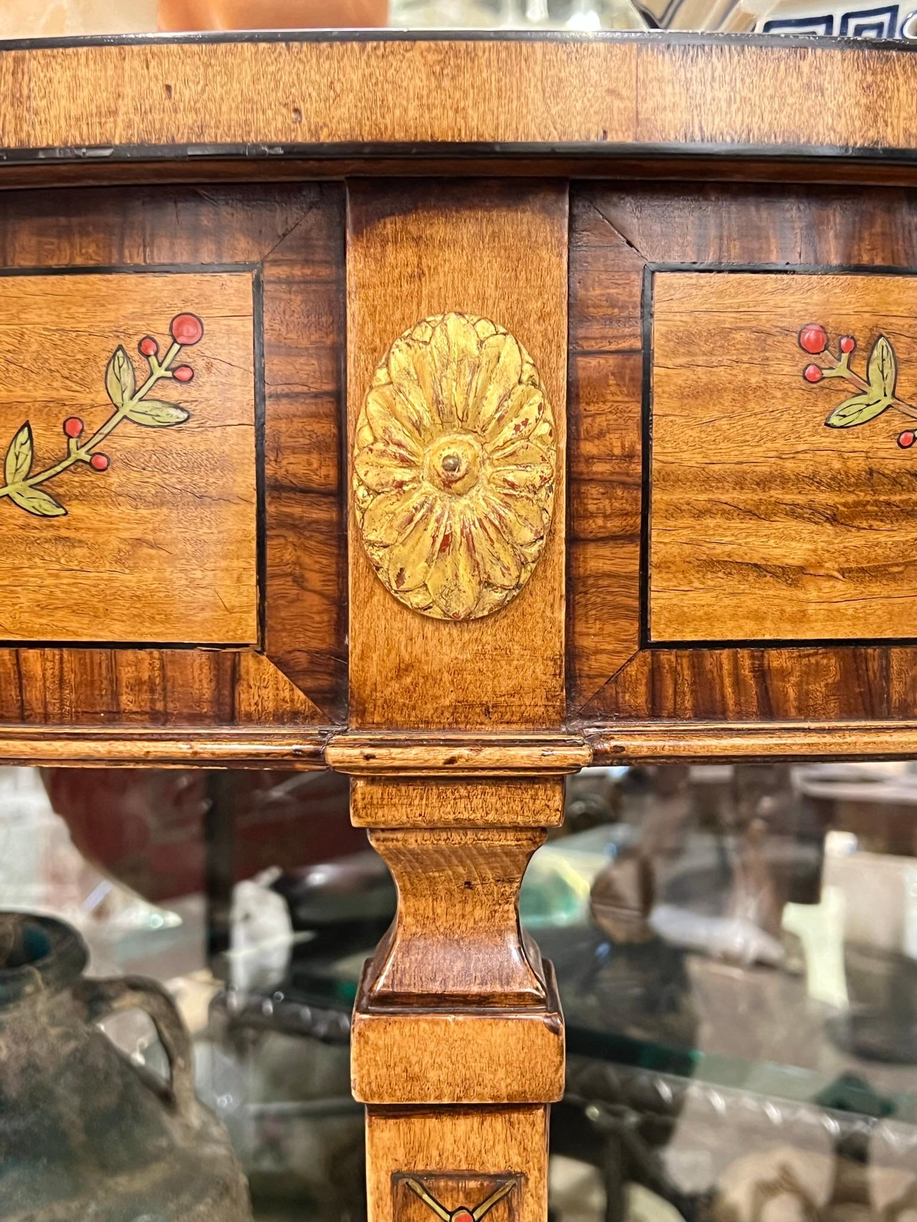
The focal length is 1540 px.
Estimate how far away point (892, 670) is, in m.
0.362
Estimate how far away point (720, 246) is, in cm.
34.9
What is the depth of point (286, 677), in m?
0.356
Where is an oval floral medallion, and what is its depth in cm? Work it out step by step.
Position in the image: (454, 468)
Endpoints: (451, 617), (459, 314)
Apparent size = √((459 − 451)² + (617 − 314)²) = 303 px
Physical size ≈ 6.8 cm
Distance = focal length × physical size ÷ apparent size = 1540 × 6.8 ÷ 303 = 34.6 cm
